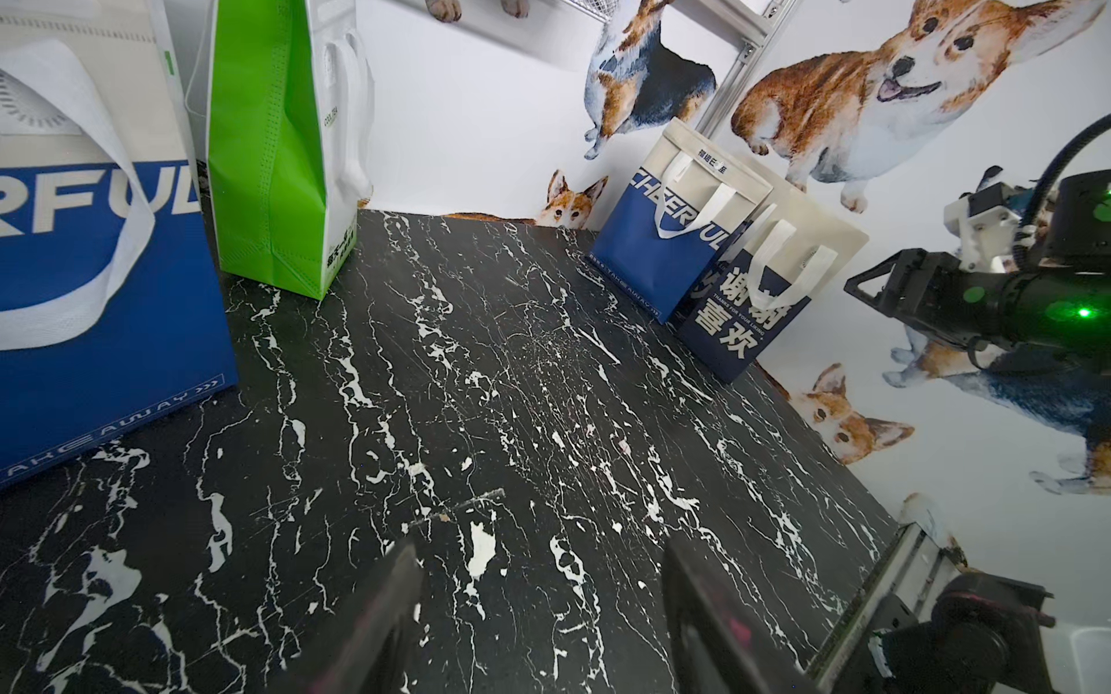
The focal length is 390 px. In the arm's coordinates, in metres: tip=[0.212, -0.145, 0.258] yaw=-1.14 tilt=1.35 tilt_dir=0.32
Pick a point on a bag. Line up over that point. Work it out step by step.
Bag: at (291, 99)
Where the gripper would land: below the image
Offset right in the image ≈ -0.189 m
Offset up in the image ≈ 0.297 m
Image right, in the arm's axes = (cos(yaw), sin(yaw)) = (cos(-1.14), sin(-1.14)) = (0.418, -0.909)
Image up, in the arm's axes = (-sin(yaw), cos(yaw)) = (0.909, 0.418)
Move = offset right × image right + offset up × image up = -0.189 × (0.418, -0.909) + 0.297 × (0.909, 0.418) = (0.191, 0.296) m
New position = tip + move = (0.212, -0.145) + (0.191, 0.296) = (0.403, 0.151) m
Length of the move = √(0.191² + 0.296²) = 0.352 m
Lined up to begin with (within 0.02 m)? 0.352 ≥ 0.02, so no
